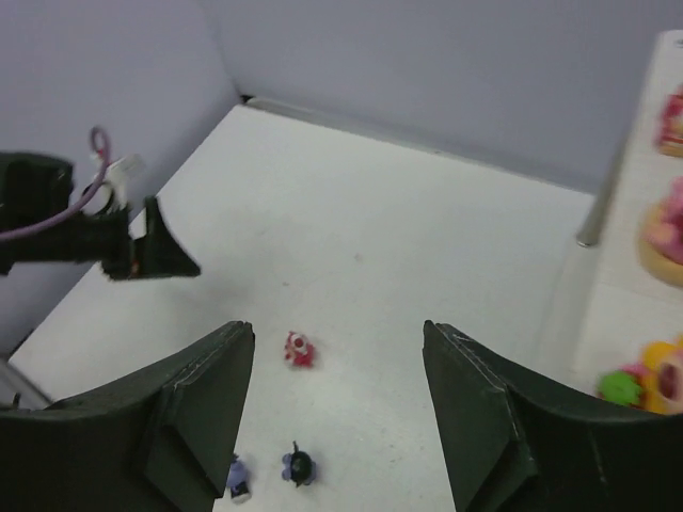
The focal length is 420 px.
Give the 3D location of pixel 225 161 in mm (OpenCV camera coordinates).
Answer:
(-243, -199, 897)

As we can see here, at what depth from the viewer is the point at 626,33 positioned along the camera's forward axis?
19.26 inches

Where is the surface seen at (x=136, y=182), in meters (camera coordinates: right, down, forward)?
(-0.436, -0.154, 0.897)

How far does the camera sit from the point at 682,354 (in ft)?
0.599

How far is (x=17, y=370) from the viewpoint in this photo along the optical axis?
725mm

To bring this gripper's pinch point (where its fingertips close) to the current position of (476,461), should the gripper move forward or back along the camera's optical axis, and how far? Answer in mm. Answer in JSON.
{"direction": "back", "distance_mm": 58}

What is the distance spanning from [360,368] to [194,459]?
53.0cm

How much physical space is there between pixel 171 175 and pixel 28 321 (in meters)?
0.413

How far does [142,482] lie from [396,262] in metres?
0.627

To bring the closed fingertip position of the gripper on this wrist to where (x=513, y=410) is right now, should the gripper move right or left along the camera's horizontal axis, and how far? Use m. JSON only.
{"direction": "right", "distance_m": 0.033}

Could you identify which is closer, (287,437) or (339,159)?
(287,437)

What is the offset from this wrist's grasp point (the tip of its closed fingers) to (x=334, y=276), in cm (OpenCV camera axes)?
(-0.5, 1.8, 54.3)

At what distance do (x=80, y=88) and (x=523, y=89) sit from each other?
0.742 m

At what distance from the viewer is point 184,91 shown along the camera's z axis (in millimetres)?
918

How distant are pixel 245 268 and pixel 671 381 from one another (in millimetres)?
639

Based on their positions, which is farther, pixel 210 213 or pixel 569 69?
pixel 210 213

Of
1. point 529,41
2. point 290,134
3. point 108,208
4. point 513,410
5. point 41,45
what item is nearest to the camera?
point 513,410

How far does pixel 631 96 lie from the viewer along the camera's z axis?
545 millimetres

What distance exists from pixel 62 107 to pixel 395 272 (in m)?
0.640

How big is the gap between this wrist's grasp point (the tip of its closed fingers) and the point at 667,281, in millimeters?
199

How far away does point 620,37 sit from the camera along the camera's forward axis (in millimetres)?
497

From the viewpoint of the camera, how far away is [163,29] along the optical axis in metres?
0.826

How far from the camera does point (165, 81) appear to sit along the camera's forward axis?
34.32 inches

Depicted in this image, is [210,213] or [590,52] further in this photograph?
[210,213]

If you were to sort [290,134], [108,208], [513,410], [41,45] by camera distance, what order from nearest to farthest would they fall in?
[513,410]
[108,208]
[41,45]
[290,134]

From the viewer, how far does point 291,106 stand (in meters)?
0.967

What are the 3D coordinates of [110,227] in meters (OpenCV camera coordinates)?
(-0.273, -0.032, 0.498)
